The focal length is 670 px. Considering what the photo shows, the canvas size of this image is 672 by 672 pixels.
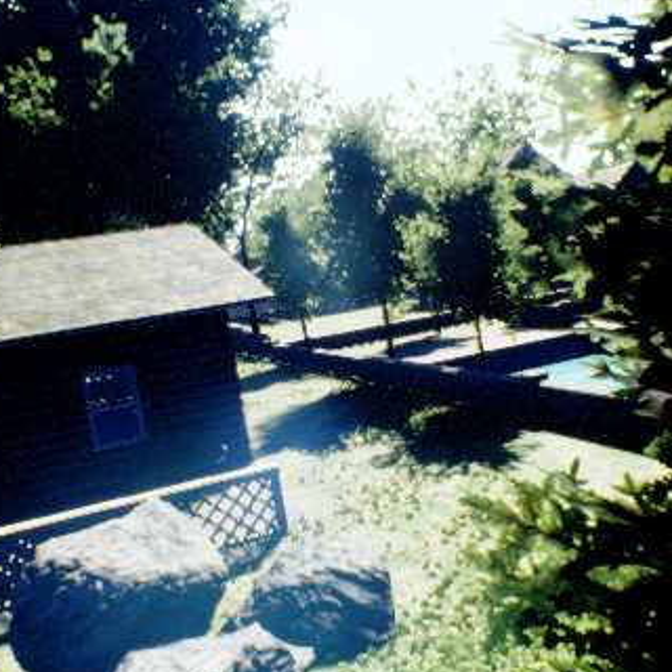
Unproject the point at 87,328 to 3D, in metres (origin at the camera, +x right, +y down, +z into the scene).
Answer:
(-4.38, -0.12, 11.59)

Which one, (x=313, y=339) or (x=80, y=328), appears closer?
(x=80, y=328)

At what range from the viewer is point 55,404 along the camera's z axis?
12843mm

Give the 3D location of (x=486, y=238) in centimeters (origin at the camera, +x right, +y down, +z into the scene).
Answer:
(377, -245, 1725)

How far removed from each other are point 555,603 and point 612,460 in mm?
7867

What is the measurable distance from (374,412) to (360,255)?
7.47 m

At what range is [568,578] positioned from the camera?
2962mm

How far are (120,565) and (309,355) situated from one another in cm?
2151

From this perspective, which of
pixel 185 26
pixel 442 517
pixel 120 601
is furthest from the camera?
pixel 185 26

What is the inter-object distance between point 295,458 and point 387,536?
5081mm

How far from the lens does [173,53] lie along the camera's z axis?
4924 cm

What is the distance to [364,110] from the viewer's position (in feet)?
73.3

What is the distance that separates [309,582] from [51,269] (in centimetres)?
1115

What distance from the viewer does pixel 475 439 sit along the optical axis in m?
13.4

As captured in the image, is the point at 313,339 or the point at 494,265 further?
the point at 313,339

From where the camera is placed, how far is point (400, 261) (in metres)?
22.1

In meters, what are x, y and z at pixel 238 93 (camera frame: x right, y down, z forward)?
(-8.09, -19.82, 55.14)

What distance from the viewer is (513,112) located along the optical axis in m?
66.8

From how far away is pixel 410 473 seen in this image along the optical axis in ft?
39.1

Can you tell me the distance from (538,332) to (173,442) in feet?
63.6

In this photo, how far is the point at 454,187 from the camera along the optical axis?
1703 cm

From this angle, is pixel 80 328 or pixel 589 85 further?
pixel 80 328

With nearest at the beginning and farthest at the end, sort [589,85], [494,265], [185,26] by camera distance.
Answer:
[589,85] → [494,265] → [185,26]
